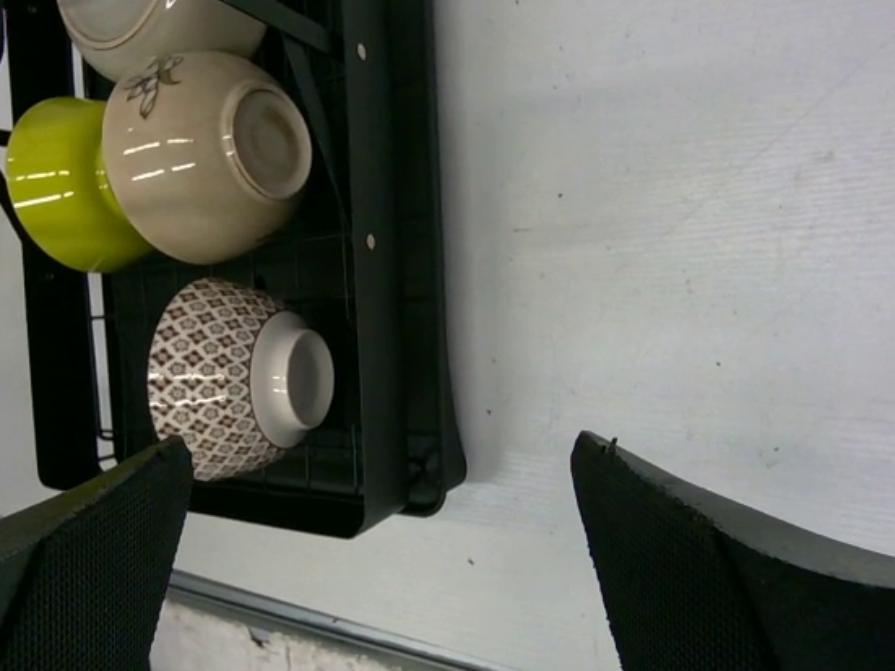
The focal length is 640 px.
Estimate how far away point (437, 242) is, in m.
0.36
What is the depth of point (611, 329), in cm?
34.8
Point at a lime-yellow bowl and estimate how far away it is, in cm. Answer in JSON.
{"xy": [70, 213], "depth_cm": 36.7}
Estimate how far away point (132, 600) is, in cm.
11.6
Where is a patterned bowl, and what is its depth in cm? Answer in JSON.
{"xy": [239, 372], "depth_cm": 31.3}
